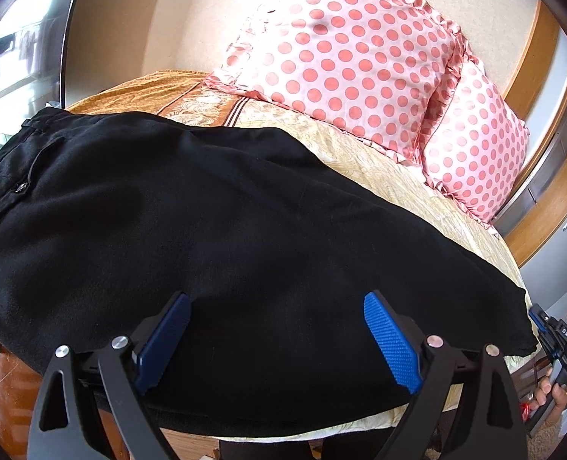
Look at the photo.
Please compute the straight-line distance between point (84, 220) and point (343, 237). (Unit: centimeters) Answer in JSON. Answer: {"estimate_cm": 19.6}
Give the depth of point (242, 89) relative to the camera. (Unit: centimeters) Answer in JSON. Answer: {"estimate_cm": 41.5}
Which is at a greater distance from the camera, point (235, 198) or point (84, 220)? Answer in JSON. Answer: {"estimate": "point (235, 198)"}
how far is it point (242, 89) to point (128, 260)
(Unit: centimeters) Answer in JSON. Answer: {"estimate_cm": 43.3}
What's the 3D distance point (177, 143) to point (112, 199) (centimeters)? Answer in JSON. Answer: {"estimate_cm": 8.1}
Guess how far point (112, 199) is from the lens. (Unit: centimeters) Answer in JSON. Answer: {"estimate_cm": 12.7}
